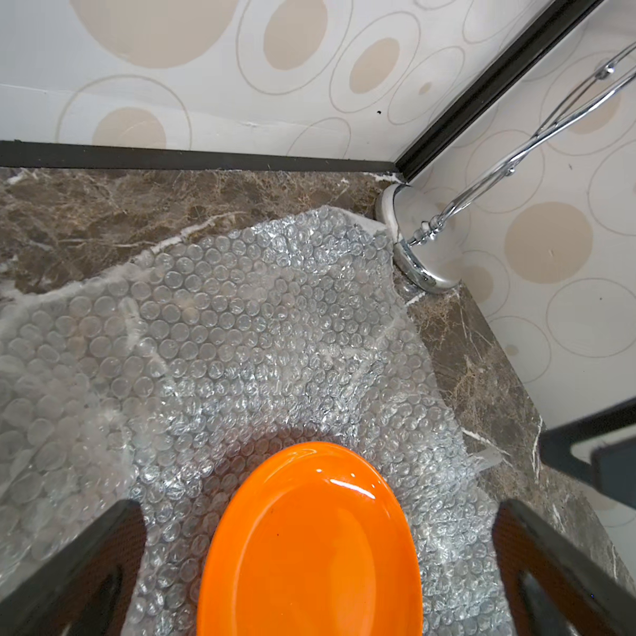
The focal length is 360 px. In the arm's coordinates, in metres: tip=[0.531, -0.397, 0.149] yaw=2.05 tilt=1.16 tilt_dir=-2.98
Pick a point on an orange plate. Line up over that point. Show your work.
Orange plate: at (311, 566)
Where the gripper would land: (170, 544)
Error right in the picture ≈ 0.086 m
Error up in the picture ≈ -0.008 m
Picture right, in the arm's axes = (cos(yaw), sin(yaw)) = (cos(2.05), sin(2.05)) = (-0.461, 0.887)
Picture up, in the arm's axes = (-sin(yaw), cos(yaw)) = (-0.887, -0.461)
Move = error right × picture right + error up × picture up = 0.086 × (-0.461, 0.887) + (-0.008) × (-0.887, -0.461) = (-0.033, 0.080) m
Goal = tip + move = (0.531, -0.397) + (-0.033, 0.080) = (0.498, -0.317) m
Length of the move = √((-0.033)² + 0.080²) = 0.087 m
Lined up already (within 0.02 m)? 0.087 ≥ 0.02, so no
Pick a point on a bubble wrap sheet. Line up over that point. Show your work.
Bubble wrap sheet: at (135, 382)
Where the gripper would land: (170, 544)
Error right in the picture ≈ -0.038 m
Error up in the picture ≈ 0.073 m
Picture right, in the arm's axes = (cos(yaw), sin(yaw)) = (cos(2.05), sin(2.05)) = (-0.461, 0.887)
Picture up, in the arm's axes = (-sin(yaw), cos(yaw)) = (-0.887, -0.461)
Move = error right × picture right + error up × picture up = -0.038 × (-0.461, 0.887) + 0.073 × (-0.887, -0.461) = (-0.047, -0.067) m
Goal = tip + move = (0.531, -0.397) + (-0.047, -0.067) = (0.484, -0.464) m
Length of the move = √((-0.047)² + (-0.067)²) = 0.082 m
Lined up already (within 0.02 m)? 0.082 ≥ 0.02, so no
